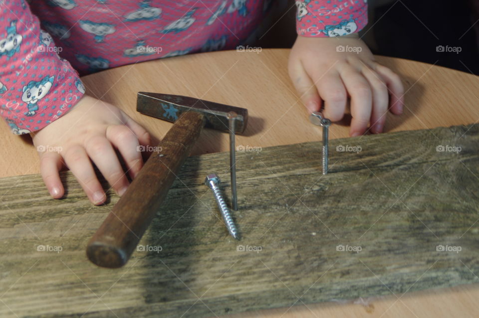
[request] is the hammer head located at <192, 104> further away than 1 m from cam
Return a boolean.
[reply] false
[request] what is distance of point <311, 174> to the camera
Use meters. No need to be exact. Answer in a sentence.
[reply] From where the picture was taken, point <311, 174> is about 0.64 m away.
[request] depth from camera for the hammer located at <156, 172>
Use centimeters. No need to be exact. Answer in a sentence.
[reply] The estimated depth of the hammer located at <156, 172> from the camera is 58 cm.
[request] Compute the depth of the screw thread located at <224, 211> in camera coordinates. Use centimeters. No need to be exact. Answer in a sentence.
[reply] The camera is separated from the screw thread located at <224, 211> by 59 cm.
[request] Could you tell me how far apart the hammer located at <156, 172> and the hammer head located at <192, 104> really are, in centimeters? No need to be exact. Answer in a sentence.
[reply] The straight-line distance between the hammer located at <156, 172> and the hammer head located at <192, 104> is 13 cm.
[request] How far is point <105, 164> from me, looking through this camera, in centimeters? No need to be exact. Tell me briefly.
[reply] Point <105, 164> sits 64 cm from the camera.
